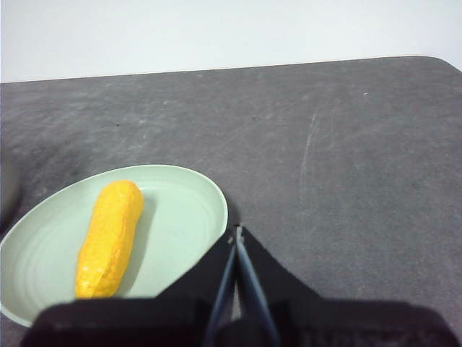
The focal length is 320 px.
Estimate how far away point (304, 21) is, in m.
0.676
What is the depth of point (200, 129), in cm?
49.7
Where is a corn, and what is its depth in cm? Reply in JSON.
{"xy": [105, 252], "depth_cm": 24.9}
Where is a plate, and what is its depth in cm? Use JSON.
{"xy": [183, 218], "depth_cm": 31.9}
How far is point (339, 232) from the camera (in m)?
0.292
